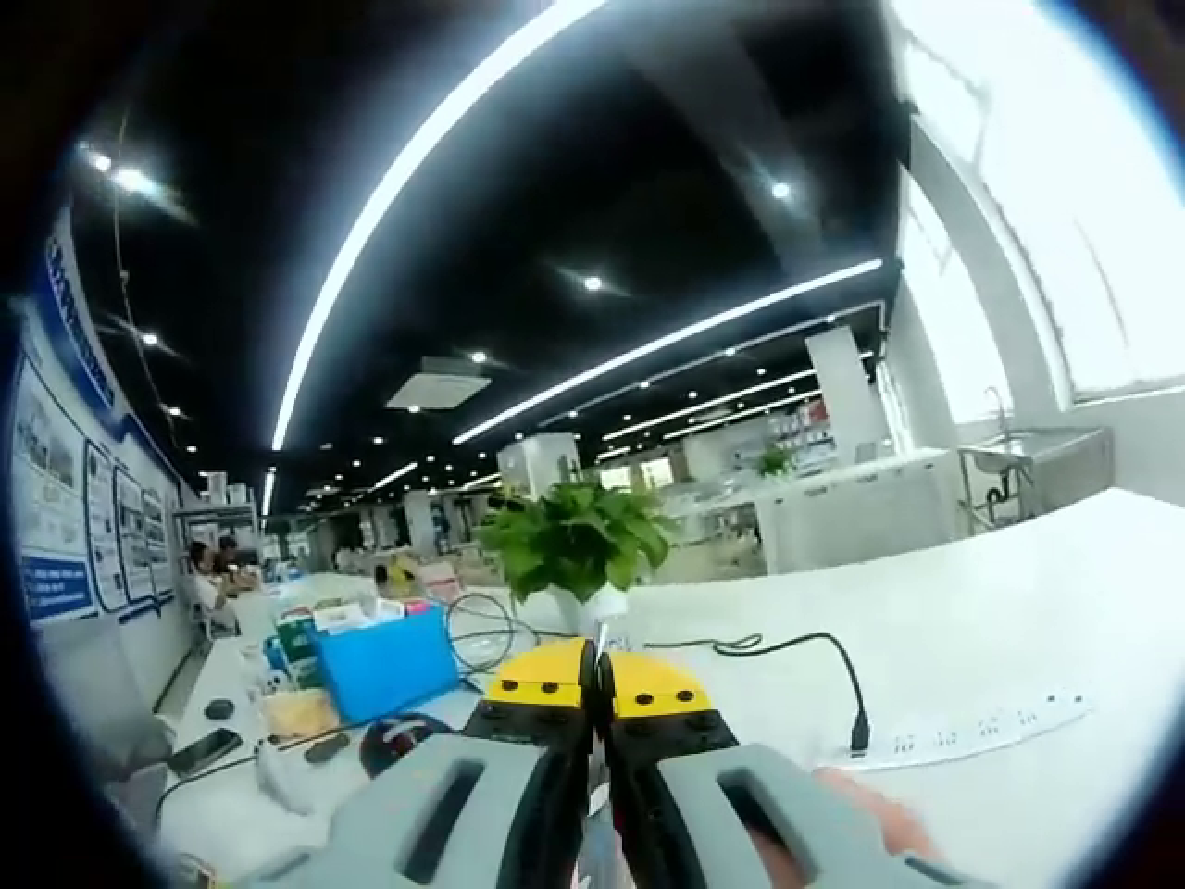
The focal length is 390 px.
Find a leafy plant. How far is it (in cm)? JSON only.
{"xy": [582, 538], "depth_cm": 66.5}
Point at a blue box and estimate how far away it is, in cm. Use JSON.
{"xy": [393, 665], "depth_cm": 46.4}
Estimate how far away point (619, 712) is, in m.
0.080
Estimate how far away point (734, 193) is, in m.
2.201
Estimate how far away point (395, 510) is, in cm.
510.2
